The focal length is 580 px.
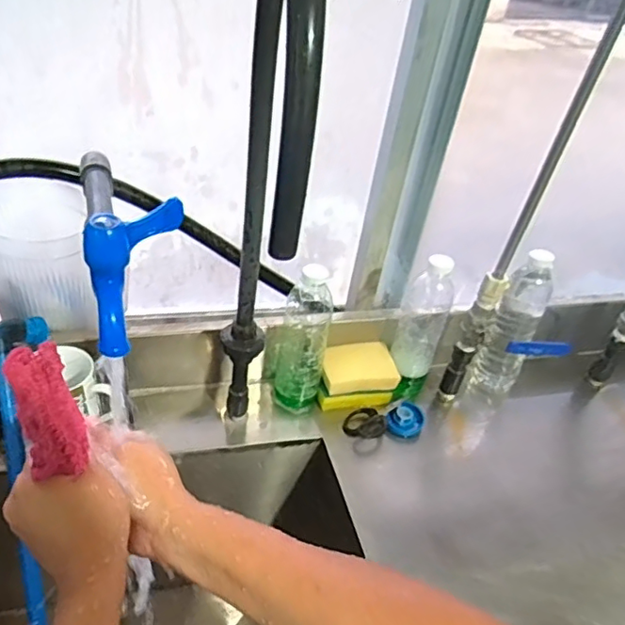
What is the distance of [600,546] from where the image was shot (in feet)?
2.30

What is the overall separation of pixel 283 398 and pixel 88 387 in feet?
0.88

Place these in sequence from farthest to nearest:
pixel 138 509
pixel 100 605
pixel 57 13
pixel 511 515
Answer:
pixel 511 515, pixel 57 13, pixel 138 509, pixel 100 605

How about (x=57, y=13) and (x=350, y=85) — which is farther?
(x=350, y=85)

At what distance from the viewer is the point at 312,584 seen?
343mm

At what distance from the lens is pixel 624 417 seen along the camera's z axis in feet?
2.96

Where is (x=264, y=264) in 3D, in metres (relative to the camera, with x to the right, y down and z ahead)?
(-0.076, -0.066, 0.869)

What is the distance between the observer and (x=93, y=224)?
35.8 cm

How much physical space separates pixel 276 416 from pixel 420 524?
0.25 meters

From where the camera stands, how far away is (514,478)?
0.77 meters

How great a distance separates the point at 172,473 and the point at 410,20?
582 mm

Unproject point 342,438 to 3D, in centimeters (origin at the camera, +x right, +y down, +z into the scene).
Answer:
(3.7, 17.4, 78.0)

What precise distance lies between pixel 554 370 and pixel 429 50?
506 millimetres

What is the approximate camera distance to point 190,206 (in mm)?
806

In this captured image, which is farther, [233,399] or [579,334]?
[579,334]

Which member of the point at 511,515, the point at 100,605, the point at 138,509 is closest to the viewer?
the point at 100,605

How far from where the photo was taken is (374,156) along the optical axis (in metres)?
0.82

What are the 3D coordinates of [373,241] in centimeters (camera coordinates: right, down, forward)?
(8.1, -9.4, 86.1)

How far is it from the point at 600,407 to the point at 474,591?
1.358ft

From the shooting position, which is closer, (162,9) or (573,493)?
(162,9)

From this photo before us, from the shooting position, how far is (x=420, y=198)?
85.4 cm

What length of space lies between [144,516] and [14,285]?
16.46 inches

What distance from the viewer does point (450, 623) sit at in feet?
1.05
